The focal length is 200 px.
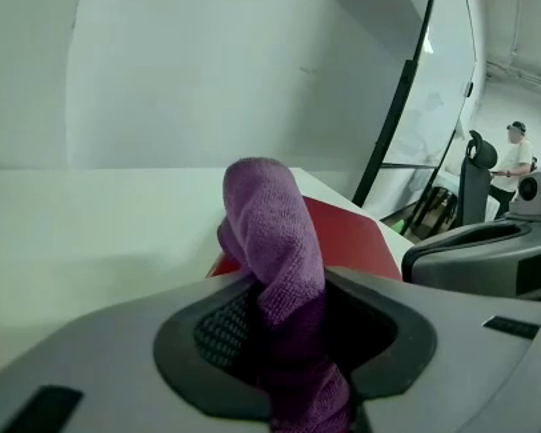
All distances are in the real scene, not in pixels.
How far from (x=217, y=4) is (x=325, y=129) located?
592 millimetres

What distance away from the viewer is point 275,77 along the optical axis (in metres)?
0.501

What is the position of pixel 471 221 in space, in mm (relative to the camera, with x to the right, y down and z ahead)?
(991, 84, 750)

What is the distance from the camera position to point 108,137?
377 millimetres

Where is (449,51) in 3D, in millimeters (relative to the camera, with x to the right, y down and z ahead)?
(709, -609, 434)

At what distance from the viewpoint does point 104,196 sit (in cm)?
23.0

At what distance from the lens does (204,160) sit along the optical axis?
555 mm

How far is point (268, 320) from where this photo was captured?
0.286 ft

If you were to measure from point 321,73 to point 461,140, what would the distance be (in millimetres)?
4405

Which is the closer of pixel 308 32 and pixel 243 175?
pixel 243 175

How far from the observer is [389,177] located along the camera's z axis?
149.4 centimetres

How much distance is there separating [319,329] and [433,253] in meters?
0.077

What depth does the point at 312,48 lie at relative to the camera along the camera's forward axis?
1.612 ft

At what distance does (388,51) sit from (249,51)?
75.6cm

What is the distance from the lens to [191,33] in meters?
0.323

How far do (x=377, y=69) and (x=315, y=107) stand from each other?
43.5 cm

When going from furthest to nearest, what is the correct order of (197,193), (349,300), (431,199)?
(431,199) → (197,193) → (349,300)

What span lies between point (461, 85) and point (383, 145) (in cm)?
102.4

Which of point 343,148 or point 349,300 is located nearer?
point 349,300

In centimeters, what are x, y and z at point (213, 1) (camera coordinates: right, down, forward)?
(-14.6, -47.9, 29.1)

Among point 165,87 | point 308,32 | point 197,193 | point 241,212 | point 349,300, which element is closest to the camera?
point 349,300

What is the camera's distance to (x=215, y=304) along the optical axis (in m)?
0.075
